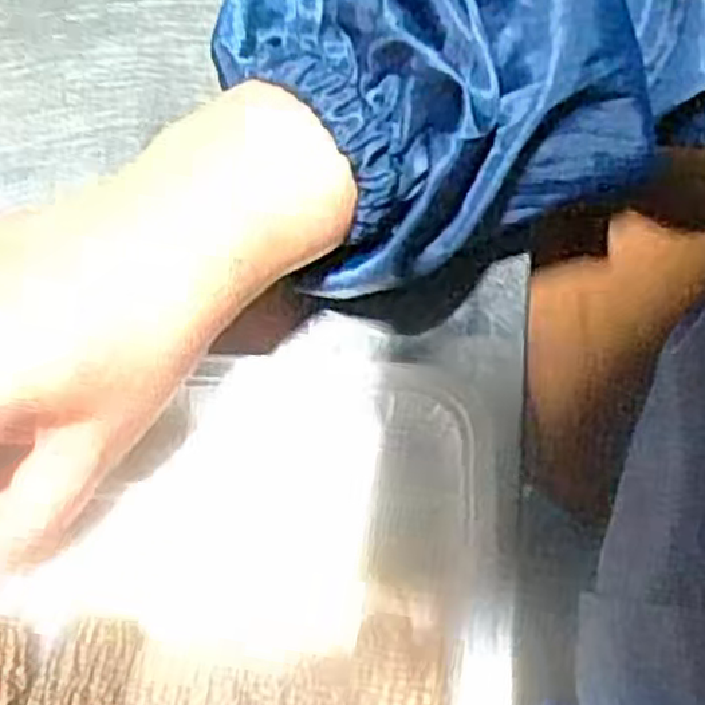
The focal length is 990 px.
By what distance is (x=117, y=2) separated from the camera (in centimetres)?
41.7

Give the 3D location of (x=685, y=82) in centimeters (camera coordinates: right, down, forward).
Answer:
(9.8, -8.0, 29.8)

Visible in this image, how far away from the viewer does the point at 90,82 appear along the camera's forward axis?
404mm

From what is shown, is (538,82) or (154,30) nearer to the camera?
(538,82)

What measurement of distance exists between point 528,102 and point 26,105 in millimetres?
219

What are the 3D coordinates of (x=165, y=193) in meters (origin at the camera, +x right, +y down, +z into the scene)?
(-0.055, -0.047, 0.289)

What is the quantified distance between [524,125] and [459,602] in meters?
0.15

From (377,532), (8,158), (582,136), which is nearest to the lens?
(582,136)

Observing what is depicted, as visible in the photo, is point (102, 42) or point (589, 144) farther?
point (102, 42)

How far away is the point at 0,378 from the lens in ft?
0.89

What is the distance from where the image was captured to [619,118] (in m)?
0.30

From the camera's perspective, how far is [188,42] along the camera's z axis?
0.41 m

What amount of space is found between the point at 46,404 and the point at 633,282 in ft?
0.85

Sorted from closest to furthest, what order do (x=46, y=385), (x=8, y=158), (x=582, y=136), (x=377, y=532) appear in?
(x=46, y=385), (x=582, y=136), (x=377, y=532), (x=8, y=158)

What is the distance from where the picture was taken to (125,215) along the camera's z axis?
289 millimetres

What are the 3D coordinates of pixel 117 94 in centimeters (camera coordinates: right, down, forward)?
(-9.6, -10.6, 40.3)

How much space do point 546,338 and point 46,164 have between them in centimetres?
21.8

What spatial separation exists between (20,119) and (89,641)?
0.21 m

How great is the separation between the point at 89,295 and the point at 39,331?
0.02m

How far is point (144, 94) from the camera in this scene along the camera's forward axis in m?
0.40

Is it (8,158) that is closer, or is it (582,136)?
(582,136)

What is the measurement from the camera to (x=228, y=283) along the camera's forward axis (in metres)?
0.29

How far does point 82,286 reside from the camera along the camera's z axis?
0.28 meters
